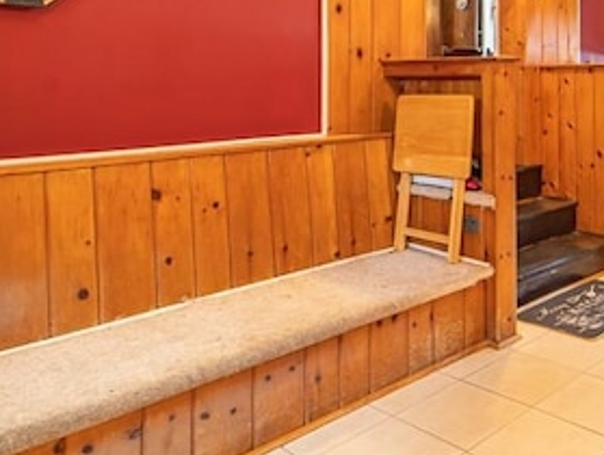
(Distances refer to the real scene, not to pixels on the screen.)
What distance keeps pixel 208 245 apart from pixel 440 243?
106 centimetres

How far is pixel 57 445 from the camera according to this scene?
203cm

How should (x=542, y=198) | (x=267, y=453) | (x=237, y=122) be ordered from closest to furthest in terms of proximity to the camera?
(x=267, y=453) → (x=237, y=122) → (x=542, y=198)

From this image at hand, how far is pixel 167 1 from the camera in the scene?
2592 mm

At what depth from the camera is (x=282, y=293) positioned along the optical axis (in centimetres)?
265

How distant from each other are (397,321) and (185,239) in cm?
88

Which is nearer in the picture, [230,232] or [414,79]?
[230,232]

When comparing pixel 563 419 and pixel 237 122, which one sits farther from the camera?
pixel 237 122

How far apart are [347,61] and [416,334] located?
1325mm

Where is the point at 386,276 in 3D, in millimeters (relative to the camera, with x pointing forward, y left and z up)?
(2775, -364, -195)

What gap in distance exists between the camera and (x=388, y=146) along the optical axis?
10.4ft

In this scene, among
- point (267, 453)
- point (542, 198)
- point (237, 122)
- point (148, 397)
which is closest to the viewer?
point (148, 397)

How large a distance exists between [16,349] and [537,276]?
95.7 inches

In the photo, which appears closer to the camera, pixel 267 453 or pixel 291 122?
pixel 267 453

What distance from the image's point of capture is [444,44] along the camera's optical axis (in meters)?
7.15

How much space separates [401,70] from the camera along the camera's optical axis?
318cm

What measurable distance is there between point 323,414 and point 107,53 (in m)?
1.53

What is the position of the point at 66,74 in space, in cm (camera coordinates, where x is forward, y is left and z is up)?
(244, 80, 55)

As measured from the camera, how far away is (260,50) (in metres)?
2.86

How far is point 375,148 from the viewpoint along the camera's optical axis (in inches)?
123

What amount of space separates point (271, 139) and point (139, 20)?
2.40 ft

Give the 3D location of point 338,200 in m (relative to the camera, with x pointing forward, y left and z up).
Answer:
(3.02, -0.18, 0.13)

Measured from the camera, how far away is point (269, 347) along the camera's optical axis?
223cm
